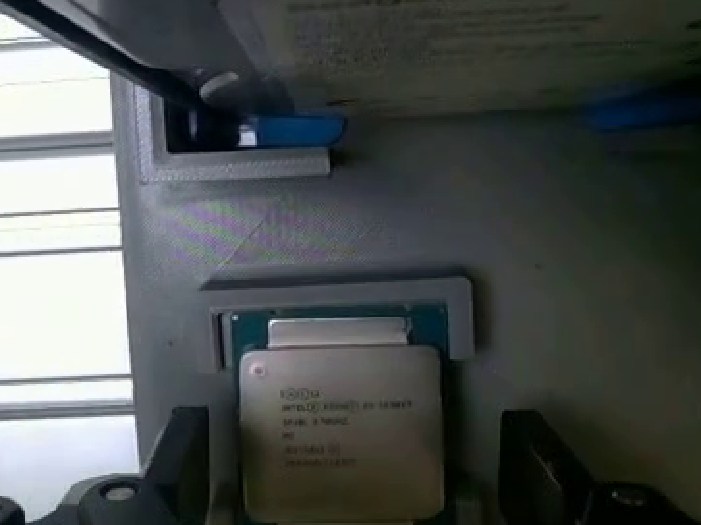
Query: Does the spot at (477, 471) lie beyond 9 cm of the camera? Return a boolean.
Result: true
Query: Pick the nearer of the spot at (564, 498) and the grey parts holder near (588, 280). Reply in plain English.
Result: The spot at (564, 498) is the nearer one.
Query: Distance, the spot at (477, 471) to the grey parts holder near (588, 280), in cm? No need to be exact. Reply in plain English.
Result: About 5 cm.
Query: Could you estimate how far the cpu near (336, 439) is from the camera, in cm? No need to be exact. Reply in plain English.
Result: Estimated at 16 cm.
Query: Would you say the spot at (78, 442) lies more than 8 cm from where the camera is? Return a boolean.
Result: true
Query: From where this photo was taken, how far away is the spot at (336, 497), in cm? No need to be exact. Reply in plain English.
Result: Depth: 16 cm.
